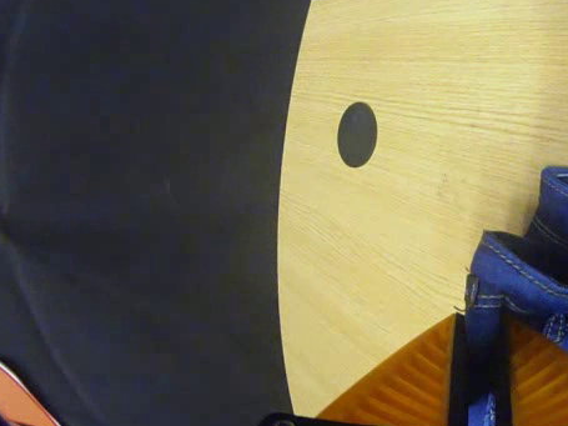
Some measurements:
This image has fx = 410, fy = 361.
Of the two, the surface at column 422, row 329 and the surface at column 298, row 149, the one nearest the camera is the surface at column 422, row 329.
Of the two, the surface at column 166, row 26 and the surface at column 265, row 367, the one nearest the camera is the surface at column 166, row 26.
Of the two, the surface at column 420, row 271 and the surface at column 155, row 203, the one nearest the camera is the surface at column 420, row 271.
